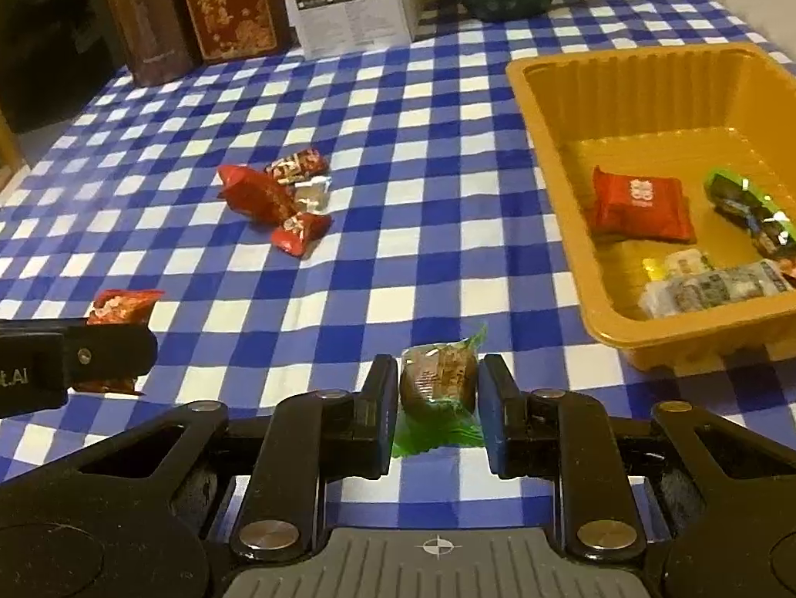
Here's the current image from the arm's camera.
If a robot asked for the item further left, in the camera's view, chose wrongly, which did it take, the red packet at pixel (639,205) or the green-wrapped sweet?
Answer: the red packet
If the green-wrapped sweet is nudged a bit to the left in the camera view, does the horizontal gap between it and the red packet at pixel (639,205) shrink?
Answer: no
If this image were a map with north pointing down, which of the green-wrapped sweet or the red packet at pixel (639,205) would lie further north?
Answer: the green-wrapped sweet
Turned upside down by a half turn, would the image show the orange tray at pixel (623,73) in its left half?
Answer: yes
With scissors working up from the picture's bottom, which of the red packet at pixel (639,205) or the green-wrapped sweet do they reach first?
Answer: the green-wrapped sweet
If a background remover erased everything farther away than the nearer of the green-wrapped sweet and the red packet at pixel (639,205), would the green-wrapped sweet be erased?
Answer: no
